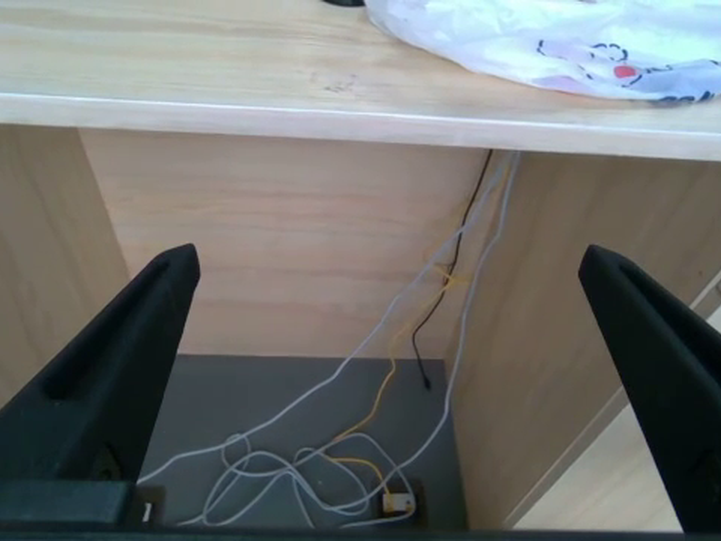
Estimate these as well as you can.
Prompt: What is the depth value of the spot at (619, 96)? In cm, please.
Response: 32.1 centimetres

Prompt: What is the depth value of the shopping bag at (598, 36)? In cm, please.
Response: 29.8 centimetres

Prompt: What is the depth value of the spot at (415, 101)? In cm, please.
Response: 30.8 centimetres

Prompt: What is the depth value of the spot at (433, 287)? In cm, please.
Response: 105.7 centimetres

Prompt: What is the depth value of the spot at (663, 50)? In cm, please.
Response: 31.1 centimetres

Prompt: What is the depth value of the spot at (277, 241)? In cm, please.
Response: 97.5 centimetres

